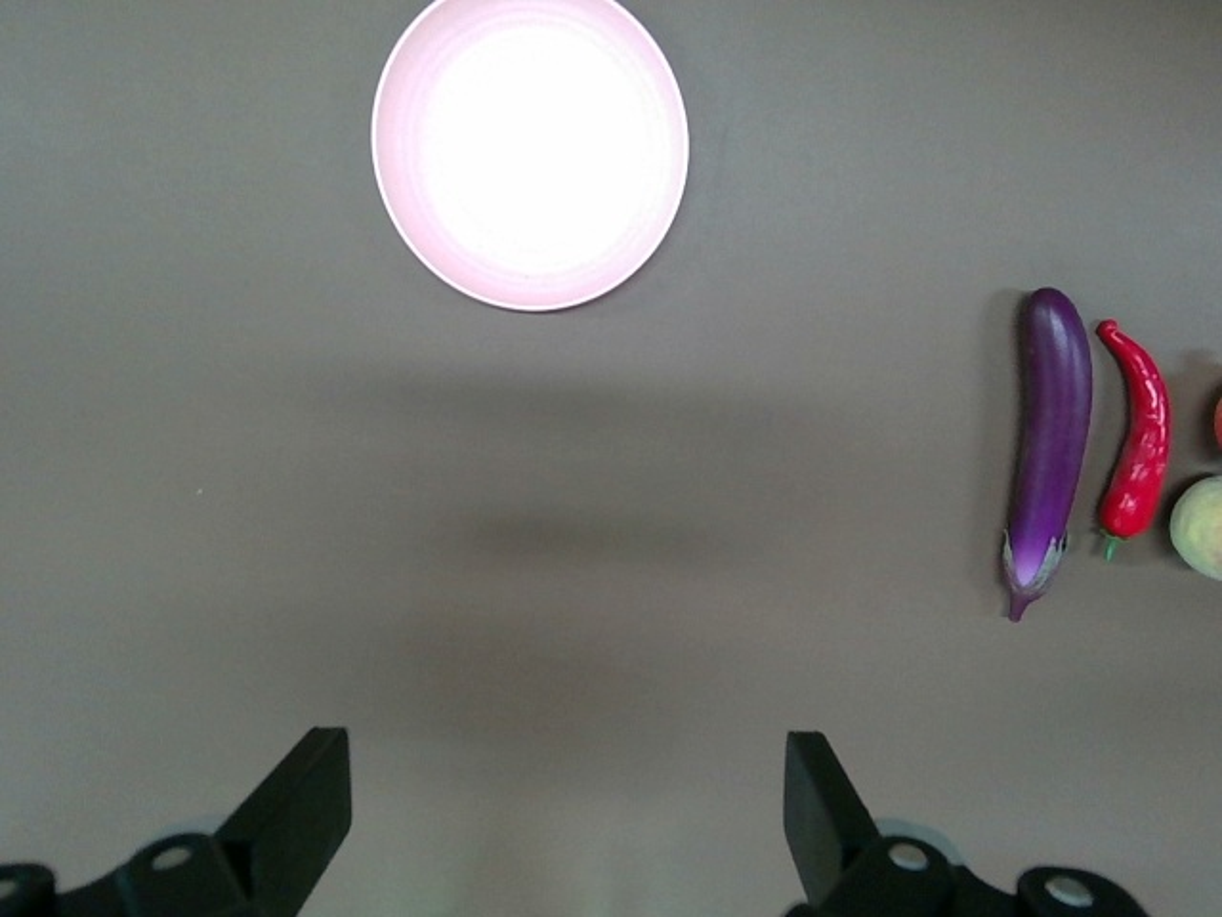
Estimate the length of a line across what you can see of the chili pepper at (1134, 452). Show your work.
True span ≈ 14.1 cm
Opposite edges: (1132, 340), (1136, 533)
Apparent span = √((1136 - 1132)² + (533 - 340)²) = 193 px
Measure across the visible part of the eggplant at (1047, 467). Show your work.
True span ≈ 22.1 cm
Opposite edges: (1038, 597), (1060, 294)
Apparent span = √((1060 - 1038)² + (597 - 294)²) = 304 px
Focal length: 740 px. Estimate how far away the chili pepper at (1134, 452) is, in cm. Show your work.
Distance from the camera = focal length × true span / apparent span = 740 × 14.1 / 193 = 54.1 cm
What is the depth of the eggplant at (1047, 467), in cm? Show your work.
Distance from the camera = focal length × true span / apparent span = 740 × 22.1 / 304 = 53.8 cm
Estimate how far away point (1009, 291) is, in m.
0.52
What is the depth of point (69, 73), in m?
0.46
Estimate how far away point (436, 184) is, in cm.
48.1
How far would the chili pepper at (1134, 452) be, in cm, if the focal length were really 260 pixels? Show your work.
Distance from the camera = focal length × true span / apparent span = 260 × 14.1 / 193 = 19.0 cm
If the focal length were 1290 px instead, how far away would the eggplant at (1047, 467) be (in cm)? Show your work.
Distance from the camera = focal length × true span / apparent span = 1290 × 22.1 / 304 = 93.8 cm
